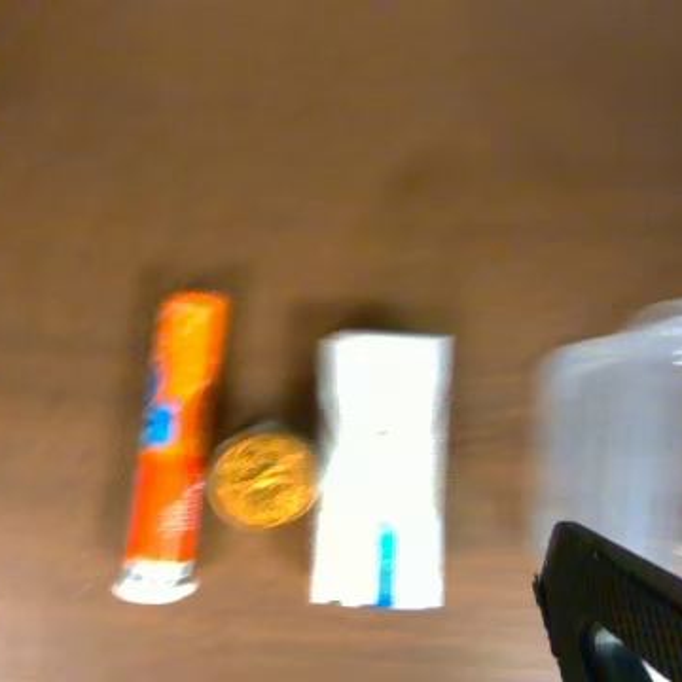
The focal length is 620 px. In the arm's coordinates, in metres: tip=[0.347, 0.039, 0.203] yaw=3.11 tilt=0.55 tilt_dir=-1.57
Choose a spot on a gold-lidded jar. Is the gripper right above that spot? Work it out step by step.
Gold-lidded jar: pixel (262, 489)
Going straight down, the gripper lands at: (256, 459)
Offset right in the picture ≈ 0.002 m
Offset up in the picture ≈ -0.013 m
Picture right, in the arm's axes = (cos(yaw), sin(yaw)) = (cos(3.11), sin(3.11)) = (-1.000, 0.032)
Picture up, in the arm's axes = (-sin(yaw), cos(yaw)) = (-0.032, -1.000)
Move = offset right · picture right + offset up · picture up = 0.002 · (-1.000, 0.032) + (-0.013) · (-0.032, -1.000) = (-0.002, 0.013) m
New position = tip + move = (0.347, 0.039) + (-0.002, 0.013) = (0.345, 0.052) m
Length of the move = √((-0.002)² + 0.013²) = 0.013 m
Lined up (within 0.02 m)? 0.013 < 0.02, so yes
